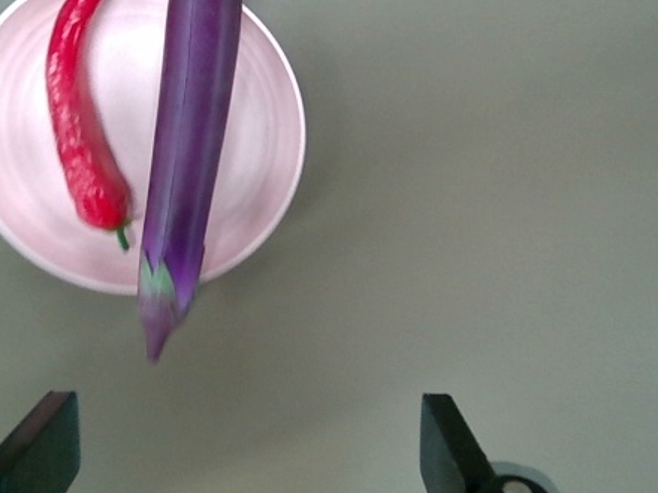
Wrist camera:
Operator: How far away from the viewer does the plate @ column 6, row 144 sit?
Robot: Along the camera's viewing axis, the plate is 33.9 cm out.
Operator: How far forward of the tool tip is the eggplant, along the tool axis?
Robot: To be level with the eggplant, the gripper must still advance 15.0 cm.
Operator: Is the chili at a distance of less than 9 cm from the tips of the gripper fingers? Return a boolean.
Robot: False
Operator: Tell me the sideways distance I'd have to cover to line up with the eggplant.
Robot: Centering the tool tip on the eggplant calls for a sideways translation of 4.1 cm to the left.
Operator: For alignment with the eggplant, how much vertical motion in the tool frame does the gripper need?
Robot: Viewed through the wrist-mounted camera, the eggplant is displaced vertically from the gripper's boresight by 8.9 cm up.
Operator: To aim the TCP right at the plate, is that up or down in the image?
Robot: Per the wrist feed, pointing the jaws at the plate needs a move up.
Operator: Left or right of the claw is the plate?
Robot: To grasp the plate, the jaws have to slide left.
